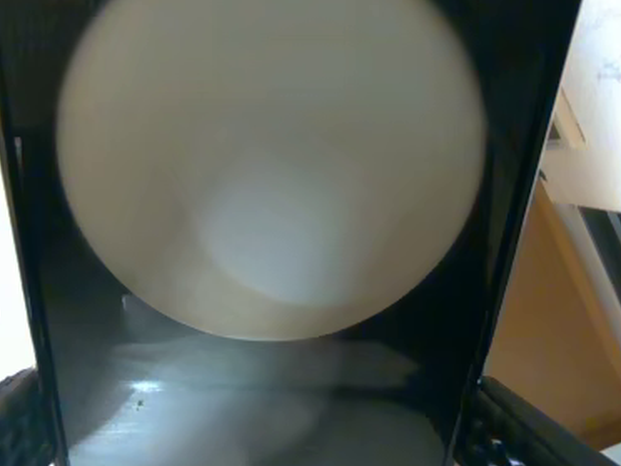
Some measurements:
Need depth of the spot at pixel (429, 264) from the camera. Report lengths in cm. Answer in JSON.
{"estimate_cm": 8.1}
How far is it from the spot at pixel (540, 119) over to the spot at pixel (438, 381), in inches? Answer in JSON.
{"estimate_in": 1.7}
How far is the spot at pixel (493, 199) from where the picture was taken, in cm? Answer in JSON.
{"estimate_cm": 7.6}
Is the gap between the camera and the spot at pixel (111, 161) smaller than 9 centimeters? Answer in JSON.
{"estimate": true}
